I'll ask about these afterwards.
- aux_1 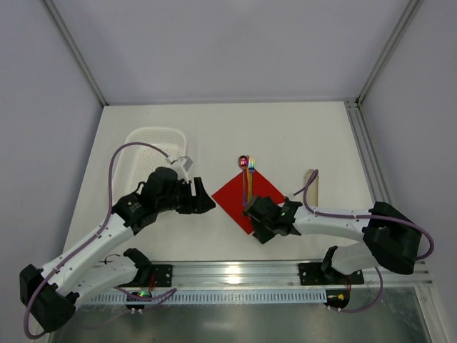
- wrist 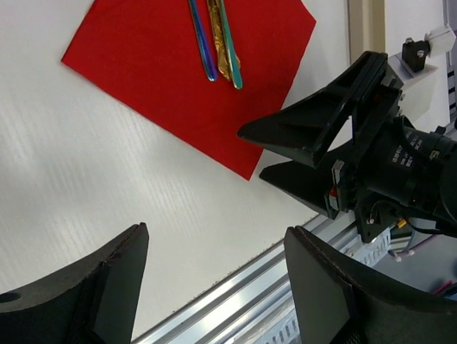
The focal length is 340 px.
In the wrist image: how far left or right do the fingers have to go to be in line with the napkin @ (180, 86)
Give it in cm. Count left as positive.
3.3
